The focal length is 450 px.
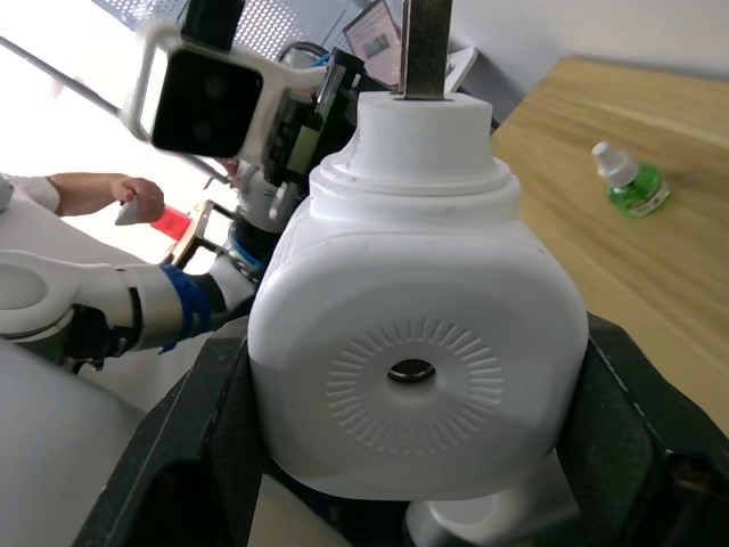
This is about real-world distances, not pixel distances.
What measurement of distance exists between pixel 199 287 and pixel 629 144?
425 millimetres

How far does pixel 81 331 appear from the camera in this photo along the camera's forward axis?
0.290m

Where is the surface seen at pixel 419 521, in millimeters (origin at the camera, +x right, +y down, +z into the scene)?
(49, 221, 394)

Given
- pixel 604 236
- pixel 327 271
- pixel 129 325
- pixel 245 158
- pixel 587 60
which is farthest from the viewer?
pixel 587 60

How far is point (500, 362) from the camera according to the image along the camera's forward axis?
0.073 metres

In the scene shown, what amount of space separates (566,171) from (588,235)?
0.332 ft

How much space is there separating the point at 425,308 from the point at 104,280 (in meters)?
0.303

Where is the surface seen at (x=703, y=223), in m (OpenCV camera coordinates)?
(0.263, -0.038, 0.342)

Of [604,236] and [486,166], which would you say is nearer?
[486,166]

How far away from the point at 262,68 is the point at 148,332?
228 mm

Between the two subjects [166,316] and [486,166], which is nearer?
[486,166]

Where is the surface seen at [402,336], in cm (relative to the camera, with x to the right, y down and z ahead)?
(0.6, 1.0, 7.2)

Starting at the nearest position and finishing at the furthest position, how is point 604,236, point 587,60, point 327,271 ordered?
point 327,271 < point 604,236 < point 587,60

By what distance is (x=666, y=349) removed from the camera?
32.4 centimetres

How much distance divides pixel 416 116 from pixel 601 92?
540mm

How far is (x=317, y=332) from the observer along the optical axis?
0.229 ft

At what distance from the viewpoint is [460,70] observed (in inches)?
35.70

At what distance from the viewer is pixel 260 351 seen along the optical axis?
0.073 meters

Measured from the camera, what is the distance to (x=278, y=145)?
0.188 metres

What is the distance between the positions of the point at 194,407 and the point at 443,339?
0.129 feet

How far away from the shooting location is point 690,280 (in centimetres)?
33.2

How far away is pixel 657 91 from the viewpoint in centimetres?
43.5

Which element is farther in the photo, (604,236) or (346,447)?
(604,236)
